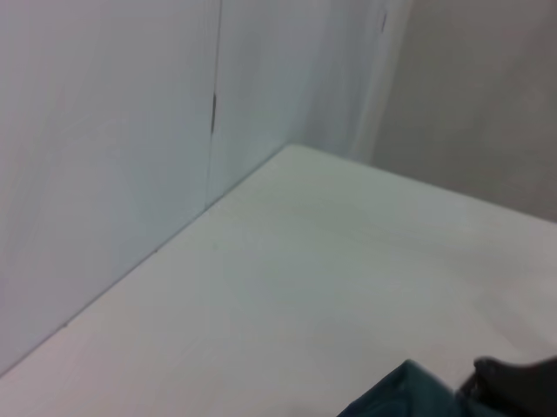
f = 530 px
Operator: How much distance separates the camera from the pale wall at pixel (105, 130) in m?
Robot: 0.41 m
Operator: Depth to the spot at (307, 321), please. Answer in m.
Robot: 0.52 m
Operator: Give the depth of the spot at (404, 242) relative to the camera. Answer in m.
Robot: 0.68 m
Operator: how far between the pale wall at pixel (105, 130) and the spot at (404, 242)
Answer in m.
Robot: 0.41 m
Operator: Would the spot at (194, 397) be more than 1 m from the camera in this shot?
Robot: no
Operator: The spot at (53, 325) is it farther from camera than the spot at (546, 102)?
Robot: no
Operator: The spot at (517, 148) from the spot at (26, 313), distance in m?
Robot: 1.28 m
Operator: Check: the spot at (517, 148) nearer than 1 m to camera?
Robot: no
